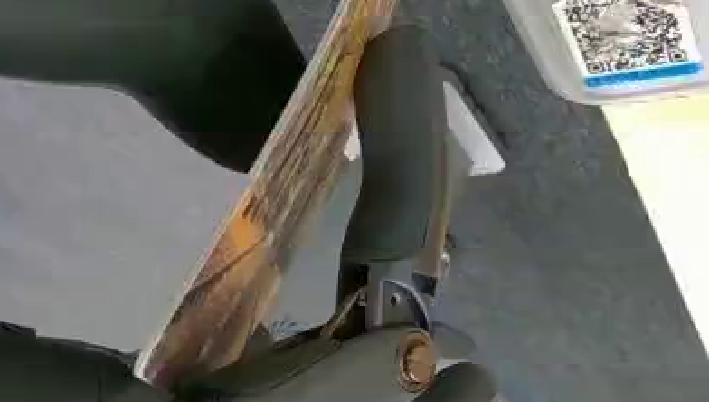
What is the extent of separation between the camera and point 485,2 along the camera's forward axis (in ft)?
3.870

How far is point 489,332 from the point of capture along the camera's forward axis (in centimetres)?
224.1

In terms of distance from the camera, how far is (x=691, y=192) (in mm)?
233

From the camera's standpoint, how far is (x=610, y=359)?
2177mm

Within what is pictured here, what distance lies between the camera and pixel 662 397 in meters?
2.313

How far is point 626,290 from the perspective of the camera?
181.9 centimetres

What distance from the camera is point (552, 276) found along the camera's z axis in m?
1.860

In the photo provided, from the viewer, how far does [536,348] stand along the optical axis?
7.386 ft

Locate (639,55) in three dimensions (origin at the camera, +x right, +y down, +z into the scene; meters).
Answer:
(0.056, -0.029, 0.156)

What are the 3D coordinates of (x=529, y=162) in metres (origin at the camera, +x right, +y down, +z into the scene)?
(0.328, -0.074, 1.490)

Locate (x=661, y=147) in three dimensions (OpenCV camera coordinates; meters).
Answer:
(0.084, -0.015, 0.219)

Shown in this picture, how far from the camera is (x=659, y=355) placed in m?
2.077
